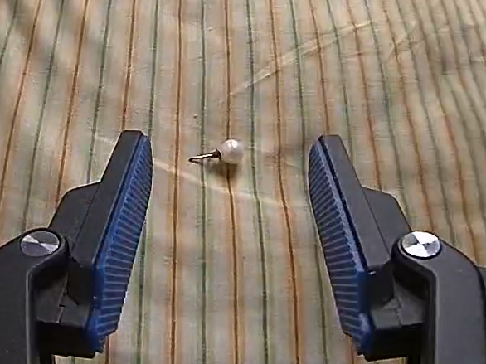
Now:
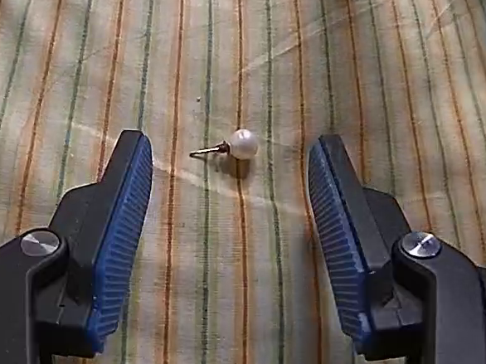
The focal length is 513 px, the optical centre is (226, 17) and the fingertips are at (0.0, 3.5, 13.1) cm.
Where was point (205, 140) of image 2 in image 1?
[201, 149]
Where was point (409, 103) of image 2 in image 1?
[368, 117]
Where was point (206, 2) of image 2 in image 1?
[200, 38]
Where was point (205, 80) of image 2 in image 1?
[200, 101]
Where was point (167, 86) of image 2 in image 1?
[170, 106]
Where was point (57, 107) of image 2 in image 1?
[83, 123]
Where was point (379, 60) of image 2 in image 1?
[343, 83]
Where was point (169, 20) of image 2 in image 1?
[170, 53]
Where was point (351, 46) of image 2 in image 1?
[319, 72]
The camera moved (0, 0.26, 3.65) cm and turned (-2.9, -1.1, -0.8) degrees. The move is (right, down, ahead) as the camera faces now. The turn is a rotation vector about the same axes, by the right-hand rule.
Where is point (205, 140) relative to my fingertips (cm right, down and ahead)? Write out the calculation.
Same point in image 1: (201, 149)
Lens distortion: too large to triangulate
Estimated depth ≈ 13.4 cm
Right of the camera = (x - centre x) · depth / focal length = (205 - 226) · 13.4 / 513 = -0.5 cm
Down from the camera = (y - centre y) · depth / focal length = (140 - 17) · 13.4 / 513 = 3.2 cm
Offset = (right, down, depth) - fingertips = (-0.5, 3.2, 13.4) - (0.0, 3.5, 13.1) = (-0.5, -0.3, 0.3) cm
If I closed now, would that point be between the fingertips? yes
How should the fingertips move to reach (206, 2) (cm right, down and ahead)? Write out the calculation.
Same point in image 1: (200, 38)
Lens distortion: small
Corrected for the turn = (200, 38) rotated by (2.9, 1.1, 0.8) degrees = (210, 12)
Shift in y = 12 - 2 = 10 px
Pixels from centre = 12 - 17 = -5 px
Depth = (focal length · move down - pixels from centre · move ahead) / shift = (513 · 0.26 - (-5) · 3.65) / 10 = (133.38 - (-18.25)) / 10 = 151.63 / 10 = 15.2 cm
Right of the camera = (x - centre x) · depth / focal length = (206 - 226) · 15.2 / 513 = -0.6 cm
Down from the camera = (y - centre y) · depth / focal length = (2 - 17) · 15.2 / 513 = -0.4 cm
Offset = (right, down, depth) - fingertips = (-0.6, -0.4, 15.2) - (0.0, 3.5, 13.1) = (-0.6, -3.9, 2.1) cm
If I closed now, would that point be between the fingertips? no
